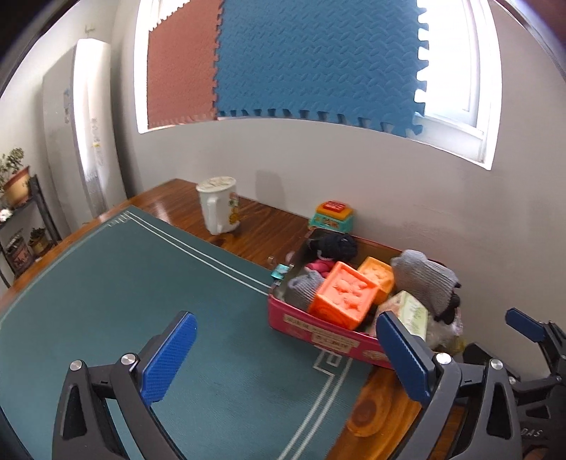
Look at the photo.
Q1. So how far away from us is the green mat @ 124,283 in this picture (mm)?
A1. 326 mm

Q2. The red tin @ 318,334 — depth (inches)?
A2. 9.1 in

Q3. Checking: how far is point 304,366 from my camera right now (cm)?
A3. 23.0 cm

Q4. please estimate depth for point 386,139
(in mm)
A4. 312 mm

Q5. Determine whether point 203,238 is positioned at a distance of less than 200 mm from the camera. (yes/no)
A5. no

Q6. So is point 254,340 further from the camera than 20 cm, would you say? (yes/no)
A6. yes

